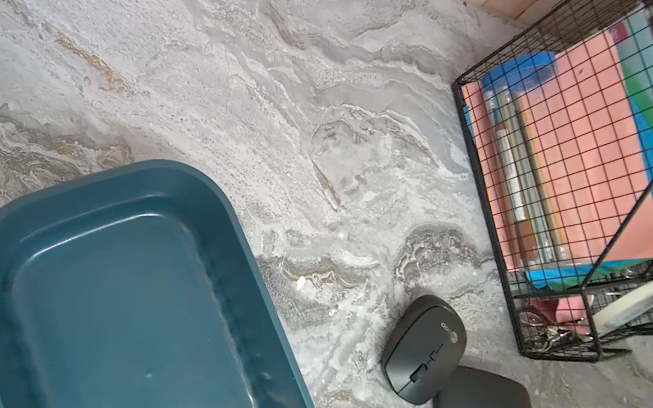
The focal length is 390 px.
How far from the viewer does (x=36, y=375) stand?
21.1 centimetres

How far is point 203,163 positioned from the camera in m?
0.32

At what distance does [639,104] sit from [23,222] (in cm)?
52.9

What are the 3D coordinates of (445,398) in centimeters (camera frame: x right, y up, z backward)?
(10.2, -16.5, -37.3)

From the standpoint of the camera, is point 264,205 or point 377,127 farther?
point 377,127

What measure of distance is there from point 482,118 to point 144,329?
420 mm

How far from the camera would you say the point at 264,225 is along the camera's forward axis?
338 mm

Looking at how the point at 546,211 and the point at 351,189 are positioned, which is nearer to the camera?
the point at 351,189

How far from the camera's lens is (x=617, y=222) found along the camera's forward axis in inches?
17.65

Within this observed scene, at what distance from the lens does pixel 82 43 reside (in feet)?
0.96

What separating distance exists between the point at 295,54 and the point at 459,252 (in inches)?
10.12

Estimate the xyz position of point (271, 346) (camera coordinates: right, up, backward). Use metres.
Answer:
(-0.038, -0.091, -0.259)

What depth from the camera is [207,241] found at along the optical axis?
28.6 cm

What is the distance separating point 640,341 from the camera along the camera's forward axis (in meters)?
0.57

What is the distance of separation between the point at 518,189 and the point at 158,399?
1.342ft

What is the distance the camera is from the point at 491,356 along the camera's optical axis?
435 mm

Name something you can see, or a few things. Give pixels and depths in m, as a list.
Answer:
- box (138,350): 0.251 m

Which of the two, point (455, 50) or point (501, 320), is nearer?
point (501, 320)
